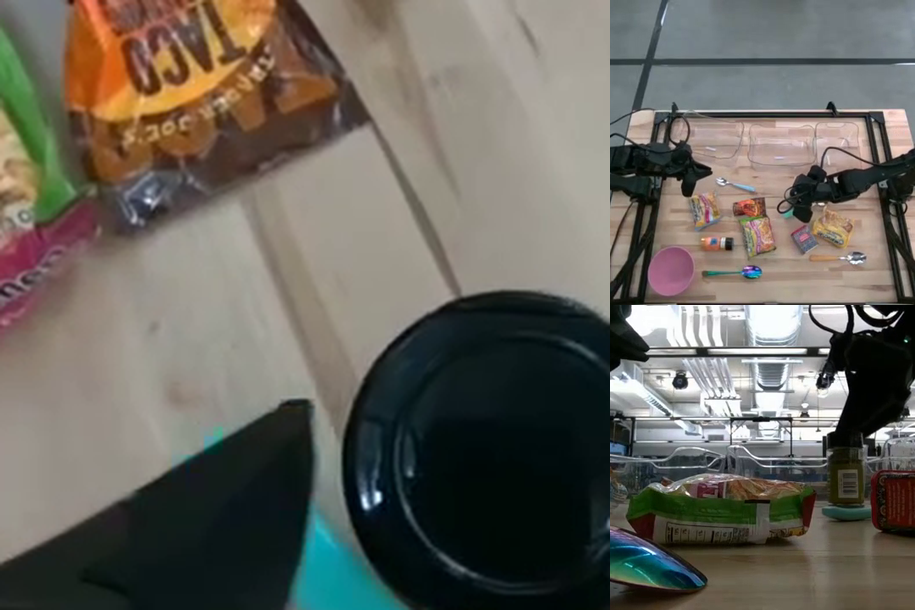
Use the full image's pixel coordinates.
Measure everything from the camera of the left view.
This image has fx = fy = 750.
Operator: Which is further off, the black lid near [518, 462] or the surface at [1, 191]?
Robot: surface at [1, 191]
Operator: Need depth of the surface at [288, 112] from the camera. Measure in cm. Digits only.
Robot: 22.6
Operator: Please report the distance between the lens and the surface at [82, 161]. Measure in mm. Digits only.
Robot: 233
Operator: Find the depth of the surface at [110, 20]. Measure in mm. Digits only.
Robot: 230
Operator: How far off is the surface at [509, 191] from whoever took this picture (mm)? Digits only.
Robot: 210
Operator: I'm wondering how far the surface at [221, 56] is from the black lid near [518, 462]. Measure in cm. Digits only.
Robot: 17.5
